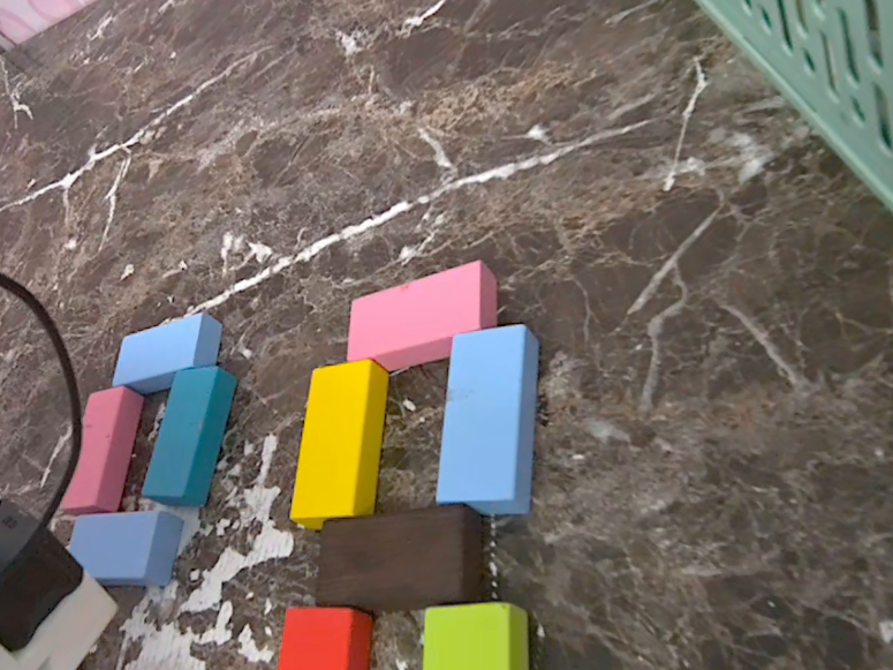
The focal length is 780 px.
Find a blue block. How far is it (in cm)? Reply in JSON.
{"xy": [485, 476], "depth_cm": 26.0}
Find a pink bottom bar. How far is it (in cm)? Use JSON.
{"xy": [116, 405], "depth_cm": 39.8}
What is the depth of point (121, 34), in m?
0.629
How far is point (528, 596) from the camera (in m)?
0.250
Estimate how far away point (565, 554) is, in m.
0.249
